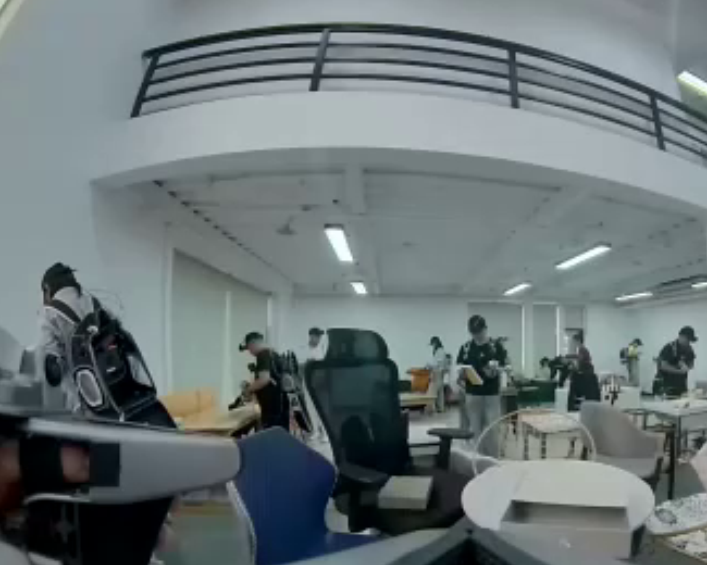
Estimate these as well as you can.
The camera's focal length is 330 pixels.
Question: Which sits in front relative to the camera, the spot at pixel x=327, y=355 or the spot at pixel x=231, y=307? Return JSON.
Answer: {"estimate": "spot at pixel x=327, y=355"}

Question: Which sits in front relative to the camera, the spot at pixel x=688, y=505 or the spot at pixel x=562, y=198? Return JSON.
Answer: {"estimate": "spot at pixel x=688, y=505"}

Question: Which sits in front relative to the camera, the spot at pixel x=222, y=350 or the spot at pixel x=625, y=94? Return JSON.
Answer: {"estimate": "spot at pixel x=625, y=94"}

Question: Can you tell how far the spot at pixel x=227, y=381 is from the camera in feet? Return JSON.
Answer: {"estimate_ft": 15.9}

